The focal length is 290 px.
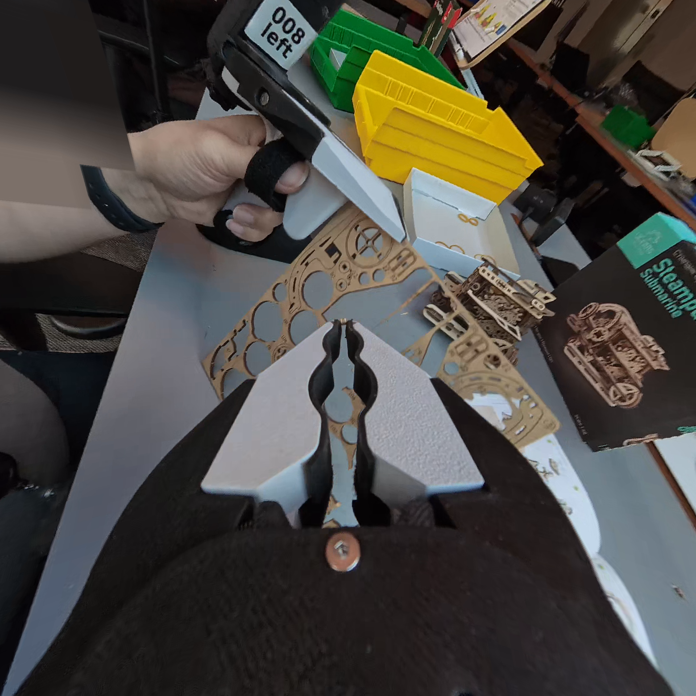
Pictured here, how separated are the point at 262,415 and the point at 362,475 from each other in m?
0.032

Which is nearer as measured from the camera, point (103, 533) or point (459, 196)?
point (103, 533)

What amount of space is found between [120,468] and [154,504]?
0.174 metres

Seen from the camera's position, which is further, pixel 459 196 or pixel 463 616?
pixel 459 196

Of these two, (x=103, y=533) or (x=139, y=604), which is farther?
(x=103, y=533)

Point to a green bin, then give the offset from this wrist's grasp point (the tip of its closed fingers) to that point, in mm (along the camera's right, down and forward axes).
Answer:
[361, 56], offset (26, -512, 374)

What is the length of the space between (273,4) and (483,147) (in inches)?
15.66

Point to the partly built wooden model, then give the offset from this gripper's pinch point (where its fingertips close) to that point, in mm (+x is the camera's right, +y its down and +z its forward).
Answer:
(497, 297), offset (160, -40, 158)

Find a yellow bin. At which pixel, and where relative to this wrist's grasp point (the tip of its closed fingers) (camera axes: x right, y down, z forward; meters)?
(444,139), offset (0.147, -0.302, 0.288)

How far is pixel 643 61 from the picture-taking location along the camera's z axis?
4.986 m

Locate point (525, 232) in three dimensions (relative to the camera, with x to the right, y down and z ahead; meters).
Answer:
(0.346, -0.225, 0.569)

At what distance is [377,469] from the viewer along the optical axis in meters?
0.070

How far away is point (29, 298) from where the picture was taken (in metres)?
0.316

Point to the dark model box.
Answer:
(621,350)

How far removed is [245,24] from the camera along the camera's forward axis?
17.5 centimetres

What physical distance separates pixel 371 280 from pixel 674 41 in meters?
8.147

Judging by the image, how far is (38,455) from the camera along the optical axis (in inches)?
9.11

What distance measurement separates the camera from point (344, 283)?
17.9 cm

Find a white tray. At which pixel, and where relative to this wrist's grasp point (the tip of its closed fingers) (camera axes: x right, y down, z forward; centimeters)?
(452,226), offset (17.7, -19.2, 33.7)

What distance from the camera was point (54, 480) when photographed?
242mm

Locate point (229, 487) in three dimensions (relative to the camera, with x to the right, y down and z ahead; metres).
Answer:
(-0.026, 0.031, 0.064)

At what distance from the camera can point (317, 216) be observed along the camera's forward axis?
17.4cm
